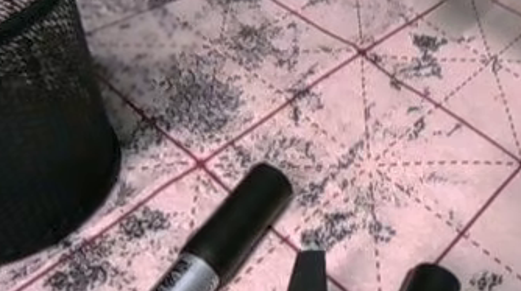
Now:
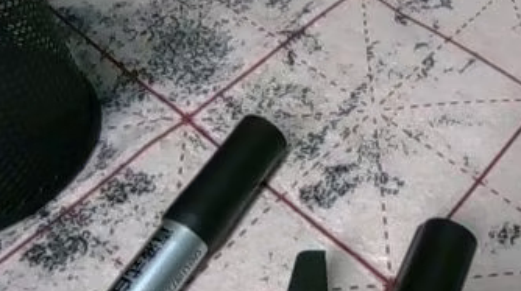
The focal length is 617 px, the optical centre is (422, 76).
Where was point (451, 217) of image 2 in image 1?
[438, 263]
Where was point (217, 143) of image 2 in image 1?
[228, 188]
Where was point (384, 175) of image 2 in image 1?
[378, 224]
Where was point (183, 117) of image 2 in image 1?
[197, 162]
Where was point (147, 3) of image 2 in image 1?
[166, 56]
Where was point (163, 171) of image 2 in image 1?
[177, 211]
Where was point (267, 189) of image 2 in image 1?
[272, 231]
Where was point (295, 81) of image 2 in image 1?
[299, 135]
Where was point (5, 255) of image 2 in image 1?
[30, 280]
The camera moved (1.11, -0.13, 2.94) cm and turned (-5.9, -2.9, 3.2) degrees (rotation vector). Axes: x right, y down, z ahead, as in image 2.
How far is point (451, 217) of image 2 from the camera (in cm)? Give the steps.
Same point in image 1: (438, 263)
Lens distortion: small
Without the rotation = (438, 263) rotated by (5.9, 2.9, -3.2) degrees = (477, 194)
Parallax in x = 477 - 451 = 26 px
Pixels from centre = 477 - 422 = 55 px
Depth = (focal length * move right - pixels from centre * move ahead) / parallax = (617 * 1.11 - 55 * 2.94) / 26 = (684.87 - 161.7) / 26 = 523.17 / 26 = 20.1 cm
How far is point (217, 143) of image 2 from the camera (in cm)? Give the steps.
Same point in image 1: (228, 188)
Lens distortion: small
Without the rotation = (228, 188) rotated by (5.9, 2.9, -3.2) degrees = (269, 132)
Parallax in x = 269 - 217 = 52 px
Pixels from centre = 269 - 422 = -153 px
Depth = (focal length * move right - pixels from centre * move ahead) / parallax = (617 * 1.11 - (-153) * 2.94) / 52 = (684.87 - (-449.82)) / 52 = 1134.69 / 52 = 21.8 cm
